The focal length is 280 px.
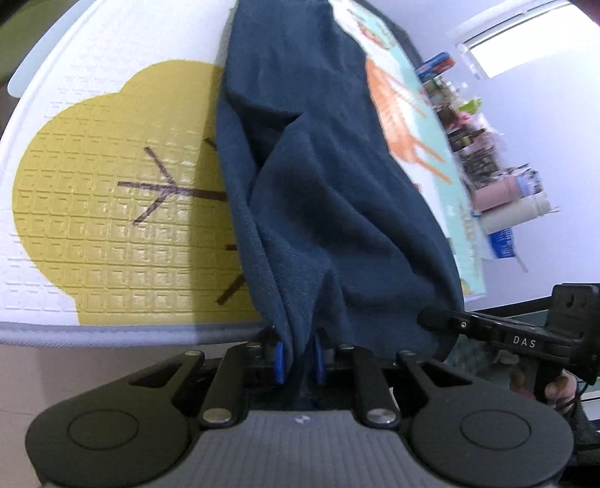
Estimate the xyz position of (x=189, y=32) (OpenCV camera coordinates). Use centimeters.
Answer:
(-13.5, -27.5, 23.5)

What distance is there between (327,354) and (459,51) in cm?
227.7

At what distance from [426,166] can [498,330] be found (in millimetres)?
456

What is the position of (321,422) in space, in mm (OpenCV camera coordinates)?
(5, 37, 56)

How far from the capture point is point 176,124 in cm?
21.2

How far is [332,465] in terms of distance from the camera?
43mm

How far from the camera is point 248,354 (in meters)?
0.098

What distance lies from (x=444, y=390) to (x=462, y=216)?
26.20 inches

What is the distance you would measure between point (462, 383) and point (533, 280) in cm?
160.0

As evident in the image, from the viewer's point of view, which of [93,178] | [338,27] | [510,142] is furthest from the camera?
[510,142]

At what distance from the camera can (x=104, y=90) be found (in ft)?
0.552

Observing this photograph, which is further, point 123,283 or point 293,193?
point 293,193

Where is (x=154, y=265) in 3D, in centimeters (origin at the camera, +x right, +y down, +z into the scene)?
(-10.7, 0.3, 18.4)

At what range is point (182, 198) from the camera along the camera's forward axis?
20.6 cm

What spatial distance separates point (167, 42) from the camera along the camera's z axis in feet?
0.701

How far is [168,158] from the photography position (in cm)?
20.4

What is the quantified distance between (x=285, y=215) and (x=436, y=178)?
0.486 m

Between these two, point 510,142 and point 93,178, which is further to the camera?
point 510,142

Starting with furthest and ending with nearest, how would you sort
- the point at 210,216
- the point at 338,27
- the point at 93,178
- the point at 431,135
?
1. the point at 431,135
2. the point at 338,27
3. the point at 210,216
4. the point at 93,178

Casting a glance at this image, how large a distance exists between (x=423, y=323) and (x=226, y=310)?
0.531 ft

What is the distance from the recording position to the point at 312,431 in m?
0.053

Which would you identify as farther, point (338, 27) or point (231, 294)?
point (338, 27)

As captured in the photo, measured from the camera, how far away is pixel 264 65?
279 mm
